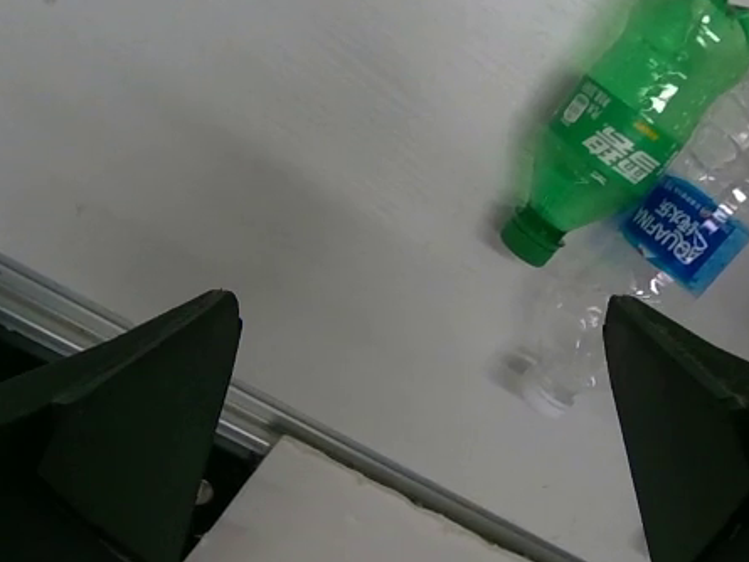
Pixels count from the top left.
Operator: Is the green bottle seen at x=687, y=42 positioned less than 40 cm from the arm's fingertips? Reply YES or NO.
Robot: YES.
